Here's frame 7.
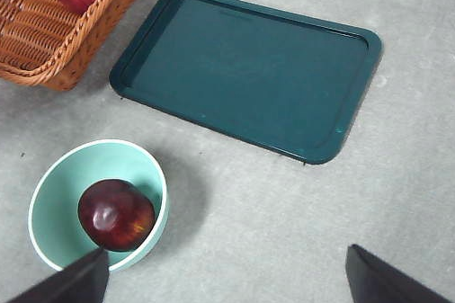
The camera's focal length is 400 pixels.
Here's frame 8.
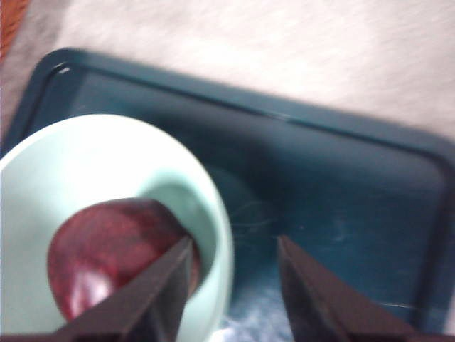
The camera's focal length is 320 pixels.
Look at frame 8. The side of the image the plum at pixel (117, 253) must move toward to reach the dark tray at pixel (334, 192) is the right.
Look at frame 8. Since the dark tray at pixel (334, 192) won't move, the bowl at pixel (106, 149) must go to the right in the image to meet it.
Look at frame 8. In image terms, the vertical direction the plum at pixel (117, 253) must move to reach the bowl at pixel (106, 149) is up.
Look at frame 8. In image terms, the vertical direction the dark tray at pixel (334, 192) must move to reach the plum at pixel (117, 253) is down.
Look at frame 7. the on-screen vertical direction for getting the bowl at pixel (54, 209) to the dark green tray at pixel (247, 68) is up
